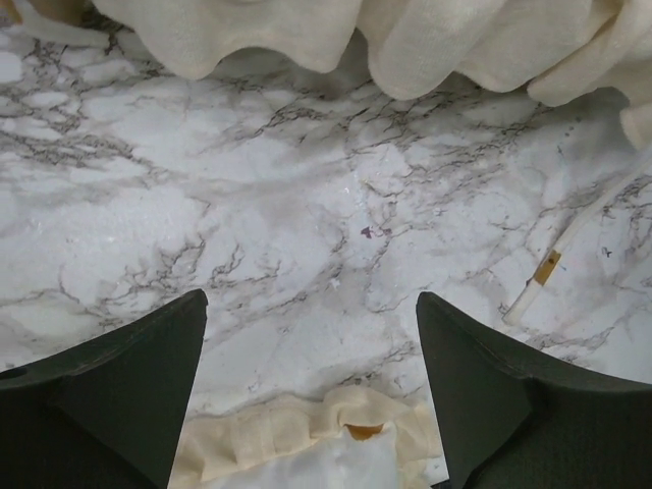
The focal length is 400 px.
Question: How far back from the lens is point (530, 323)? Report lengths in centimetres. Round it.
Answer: It's 34 centimetres away.

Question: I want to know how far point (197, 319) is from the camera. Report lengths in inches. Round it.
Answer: It's 5 inches away.

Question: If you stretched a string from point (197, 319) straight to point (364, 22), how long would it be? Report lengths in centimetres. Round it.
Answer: Around 20 centimetres, point to point.

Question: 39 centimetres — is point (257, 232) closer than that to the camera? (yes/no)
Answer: Yes.

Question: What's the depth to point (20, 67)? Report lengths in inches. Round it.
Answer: Close to 10 inches.

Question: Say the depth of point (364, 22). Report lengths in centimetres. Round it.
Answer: Maybe 23 centimetres.

